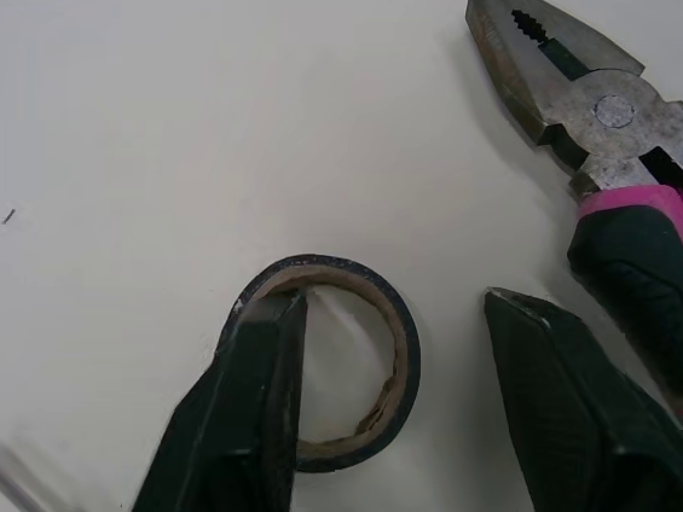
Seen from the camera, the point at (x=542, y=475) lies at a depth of 8 cm.
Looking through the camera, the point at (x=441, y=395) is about 10 cm away.
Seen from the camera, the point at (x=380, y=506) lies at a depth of 10 cm.
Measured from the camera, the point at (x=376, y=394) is 10 cm away.
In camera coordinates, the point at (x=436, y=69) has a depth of 12 cm.
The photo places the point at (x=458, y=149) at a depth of 12 cm.
